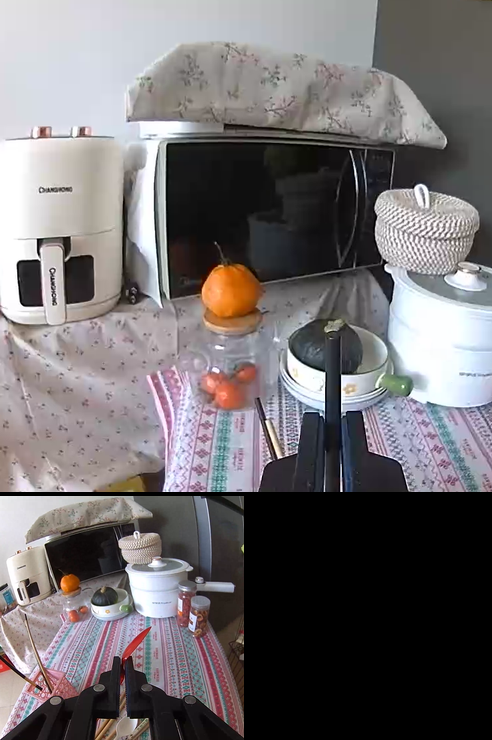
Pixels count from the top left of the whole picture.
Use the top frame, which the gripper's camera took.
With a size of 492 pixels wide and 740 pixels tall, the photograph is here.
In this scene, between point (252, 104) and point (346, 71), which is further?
point (346, 71)

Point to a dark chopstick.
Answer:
(331,403)

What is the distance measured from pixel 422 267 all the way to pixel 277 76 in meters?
0.376

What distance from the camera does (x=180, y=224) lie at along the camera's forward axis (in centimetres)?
61.7

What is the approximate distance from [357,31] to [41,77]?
32.20 inches

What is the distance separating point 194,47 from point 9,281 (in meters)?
0.444

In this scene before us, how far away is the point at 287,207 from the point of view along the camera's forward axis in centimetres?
70.4

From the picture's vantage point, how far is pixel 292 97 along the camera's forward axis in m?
0.618

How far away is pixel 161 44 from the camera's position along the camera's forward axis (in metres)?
0.834

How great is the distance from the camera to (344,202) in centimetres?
75.8

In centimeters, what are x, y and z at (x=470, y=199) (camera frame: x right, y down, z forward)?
(48.6, -11.9, 80.2)

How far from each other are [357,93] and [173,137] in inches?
12.73

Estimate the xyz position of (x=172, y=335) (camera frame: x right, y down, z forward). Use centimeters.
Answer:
(-13.2, 15.1, 69.9)

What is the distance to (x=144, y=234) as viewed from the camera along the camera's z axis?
2.168 ft

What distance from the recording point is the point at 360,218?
763 millimetres

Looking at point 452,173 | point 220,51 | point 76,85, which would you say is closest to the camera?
point 220,51

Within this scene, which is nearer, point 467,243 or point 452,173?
point 467,243

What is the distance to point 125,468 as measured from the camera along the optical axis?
2.125 feet
